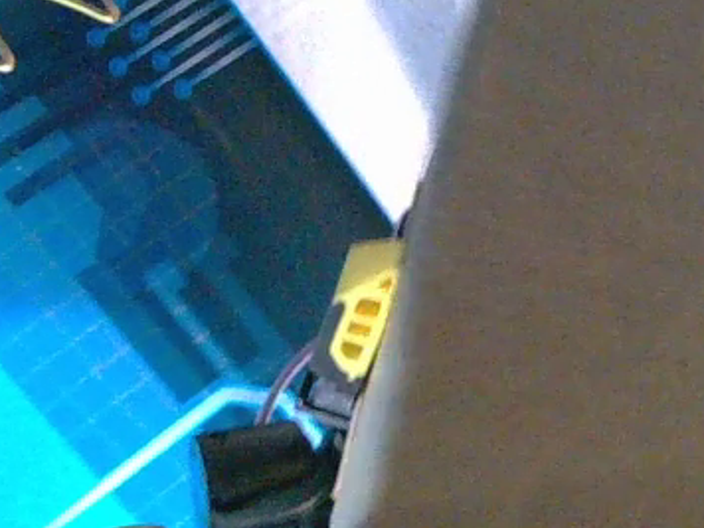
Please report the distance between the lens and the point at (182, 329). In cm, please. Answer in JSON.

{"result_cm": 86.9}

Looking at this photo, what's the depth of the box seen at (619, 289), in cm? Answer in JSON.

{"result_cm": 9.0}

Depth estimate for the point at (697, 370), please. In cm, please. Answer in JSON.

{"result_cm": 8.7}

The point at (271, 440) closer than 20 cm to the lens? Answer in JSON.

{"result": false}

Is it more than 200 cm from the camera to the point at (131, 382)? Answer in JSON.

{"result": false}

